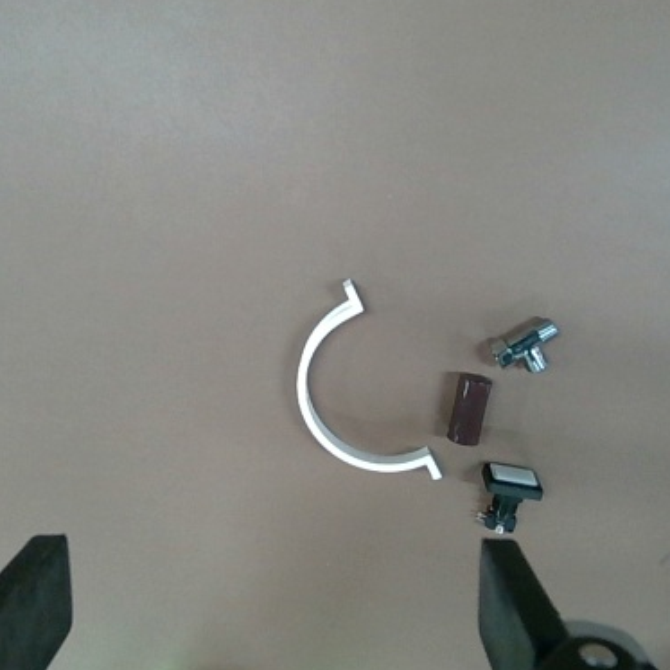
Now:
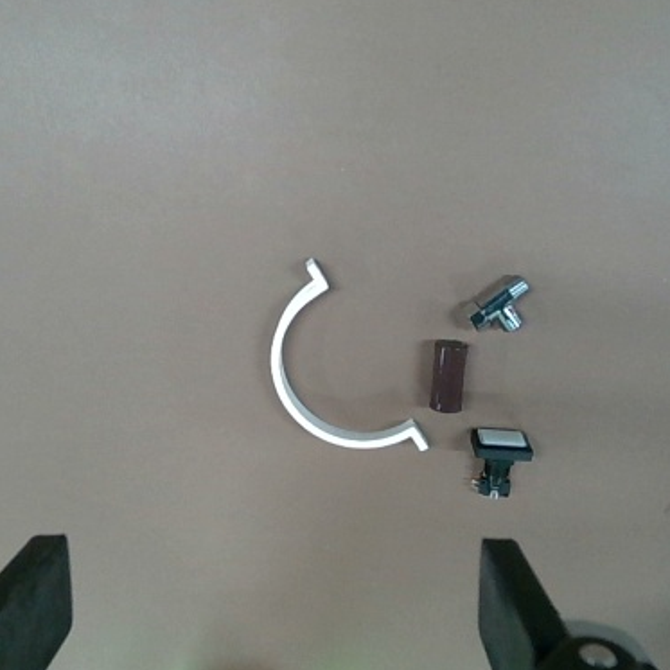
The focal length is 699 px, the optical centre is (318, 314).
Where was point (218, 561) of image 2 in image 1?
[218, 568]
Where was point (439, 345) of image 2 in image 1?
[463, 378]
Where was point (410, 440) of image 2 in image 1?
[424, 468]
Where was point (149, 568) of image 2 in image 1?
[149, 568]
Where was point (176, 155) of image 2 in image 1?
[227, 163]
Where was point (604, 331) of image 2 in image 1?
[624, 381]
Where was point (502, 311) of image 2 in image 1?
[529, 352]
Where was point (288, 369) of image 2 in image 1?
[312, 385]
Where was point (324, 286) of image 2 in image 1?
[359, 308]
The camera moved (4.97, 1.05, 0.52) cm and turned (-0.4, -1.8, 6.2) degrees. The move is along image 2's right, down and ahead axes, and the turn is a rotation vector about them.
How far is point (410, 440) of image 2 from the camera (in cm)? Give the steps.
In image 1: (424, 468)
Lens distortion: small
Corrected for the turn = (424, 468) rotated by (0.4, 1.8, -6.2) degrees = (462, 450)
Parallax in x = 462 - 410 = 52 px
Pixels from centre = 462 - 318 = 144 px
Depth = (focal length * move right - pixels from centre * move ahead) / parallax = (699 * 4.97 - 144 * 0.52) / 52 = (3474.03 - 74.88) / 52 = 3399.15 / 52 = 65.4 cm
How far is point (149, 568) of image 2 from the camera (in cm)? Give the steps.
In image 1: (149, 568)
Lens distortion: small
Corrected for the turn = (149, 568) rotated by (0.4, 1.8, -6.2) degrees = (200, 576)
Parallax in x = 200 - 149 = 51 px
Pixels from centre = 200 - 318 = -118 px
Depth = (focal length * move right - pixels from centre * move ahead) / parallax = (699 * 4.97 - (-118) * 0.52) / 51 = (3474.03 - (-61.36)) / 51 = 3535.39 / 51 = 69.3 cm
